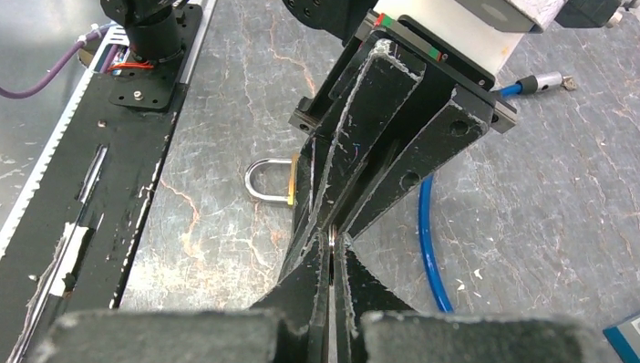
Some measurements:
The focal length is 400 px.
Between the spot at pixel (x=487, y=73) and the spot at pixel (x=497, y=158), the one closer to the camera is the spot at pixel (x=487, y=73).
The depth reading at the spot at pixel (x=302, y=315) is 7.5 cm.
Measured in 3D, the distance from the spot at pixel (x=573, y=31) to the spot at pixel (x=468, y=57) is 61.4 cm.
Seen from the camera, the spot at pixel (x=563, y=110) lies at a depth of 53.5 cm.
